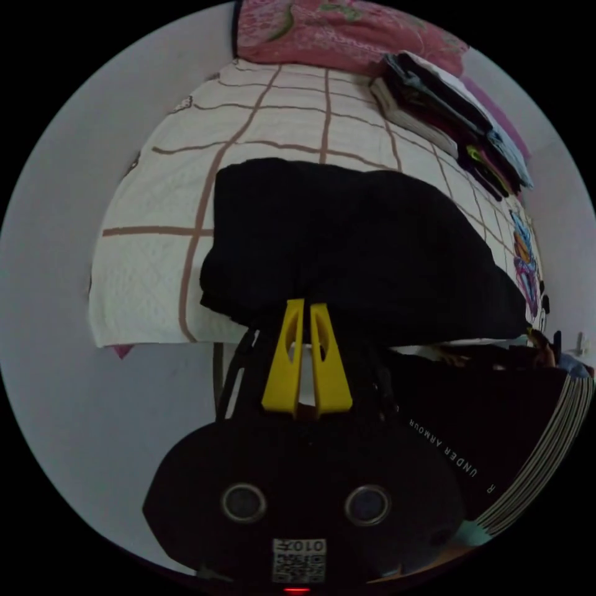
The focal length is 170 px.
How far is pixel 173,278 from me, looking through this camera, in centimetres? Roughly is fine. -> 29 centimetres
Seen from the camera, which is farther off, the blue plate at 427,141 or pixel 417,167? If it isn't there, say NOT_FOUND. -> NOT_FOUND
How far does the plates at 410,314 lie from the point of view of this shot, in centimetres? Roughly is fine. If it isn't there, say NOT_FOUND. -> NOT_FOUND
Locate a bed and estimate the distance from the camera (centimetres). If it isn't there, say NOT_FOUND. -> 155,261, 27 centimetres
